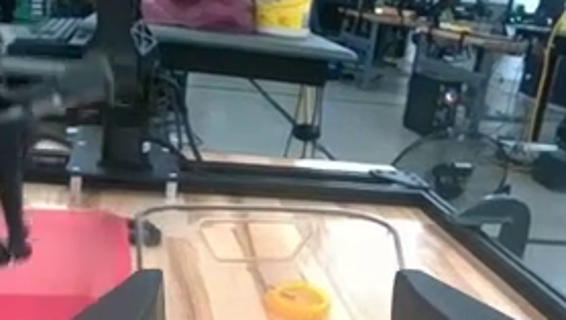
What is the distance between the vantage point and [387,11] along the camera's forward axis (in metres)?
5.277

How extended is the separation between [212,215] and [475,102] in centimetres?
400.2

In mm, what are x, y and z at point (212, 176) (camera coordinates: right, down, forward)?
(-87, 20, 797)

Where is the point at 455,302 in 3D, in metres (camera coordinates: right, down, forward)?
(0.024, 0.020, 0.093)

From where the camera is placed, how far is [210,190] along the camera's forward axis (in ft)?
2.536

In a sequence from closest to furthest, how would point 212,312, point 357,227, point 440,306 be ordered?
point 440,306 < point 212,312 < point 357,227

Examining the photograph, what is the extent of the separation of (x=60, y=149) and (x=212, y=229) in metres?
0.252

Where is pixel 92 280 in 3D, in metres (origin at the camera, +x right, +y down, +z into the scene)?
(-0.139, 0.088, 0.467)

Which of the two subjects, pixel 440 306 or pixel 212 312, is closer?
pixel 440 306

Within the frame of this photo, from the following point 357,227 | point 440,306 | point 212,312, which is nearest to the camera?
point 440,306

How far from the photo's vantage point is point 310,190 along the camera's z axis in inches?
31.71

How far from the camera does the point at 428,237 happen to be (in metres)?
0.734

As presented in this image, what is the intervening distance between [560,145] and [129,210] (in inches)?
160.41

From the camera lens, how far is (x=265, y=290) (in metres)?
0.555

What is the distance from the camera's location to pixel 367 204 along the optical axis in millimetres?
811

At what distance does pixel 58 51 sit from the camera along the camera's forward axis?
3.681 feet

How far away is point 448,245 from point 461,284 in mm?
98

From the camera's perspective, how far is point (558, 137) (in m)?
4.304

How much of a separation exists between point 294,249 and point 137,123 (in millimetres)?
235

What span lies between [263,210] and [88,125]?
0.266 meters

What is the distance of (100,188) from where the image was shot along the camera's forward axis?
724 millimetres
